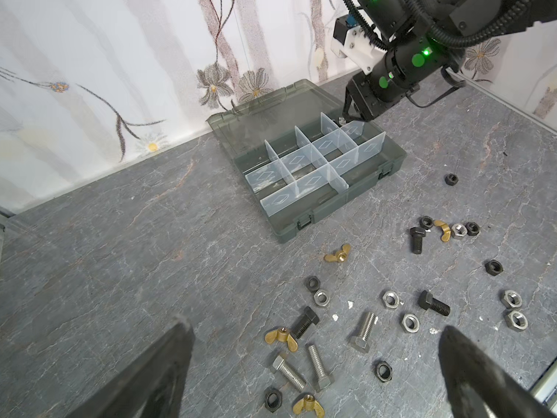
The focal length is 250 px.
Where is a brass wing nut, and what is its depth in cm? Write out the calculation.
Position in the image: (280, 334)
Edge pixels: (267, 332), (297, 342)
Apparent span = √((297 - 267)² + (342 - 332)²) = 32 px
Actual span ≈ 4.6 cm
Depth = focal length × actual span / apparent span = 250 × 4.6 / 32 = 35.9 cm
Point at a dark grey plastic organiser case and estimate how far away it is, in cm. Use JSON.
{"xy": [319, 174], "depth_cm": 47.6}
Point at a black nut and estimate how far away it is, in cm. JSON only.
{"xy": [494, 268], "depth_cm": 40.9}
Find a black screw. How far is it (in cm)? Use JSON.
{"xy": [428, 302], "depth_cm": 36.8}
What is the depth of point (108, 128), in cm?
53.3
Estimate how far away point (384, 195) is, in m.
0.496
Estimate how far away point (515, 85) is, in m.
0.690
